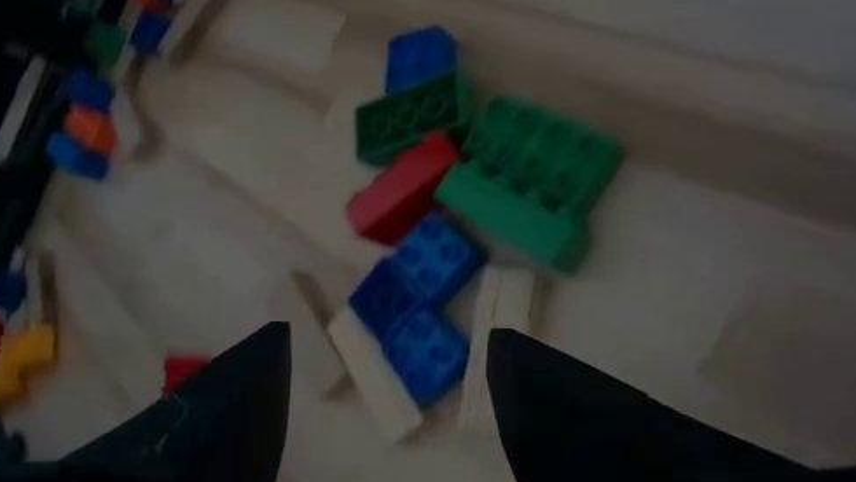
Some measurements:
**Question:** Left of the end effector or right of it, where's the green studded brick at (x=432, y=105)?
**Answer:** Right

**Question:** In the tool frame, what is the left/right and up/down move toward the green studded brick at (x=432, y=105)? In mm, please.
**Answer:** 34 mm right, then 22 mm up

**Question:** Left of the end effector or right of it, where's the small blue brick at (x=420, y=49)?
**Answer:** Right

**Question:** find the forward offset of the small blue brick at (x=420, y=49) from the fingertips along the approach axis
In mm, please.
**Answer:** Around 222 mm

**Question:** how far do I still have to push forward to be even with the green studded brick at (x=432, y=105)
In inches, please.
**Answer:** Around 7.9 in

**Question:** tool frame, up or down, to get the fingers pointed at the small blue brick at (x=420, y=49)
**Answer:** Up

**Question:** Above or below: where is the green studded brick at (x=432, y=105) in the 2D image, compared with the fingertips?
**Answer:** Above

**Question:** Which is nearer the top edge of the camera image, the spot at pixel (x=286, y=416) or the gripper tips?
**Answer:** The gripper tips

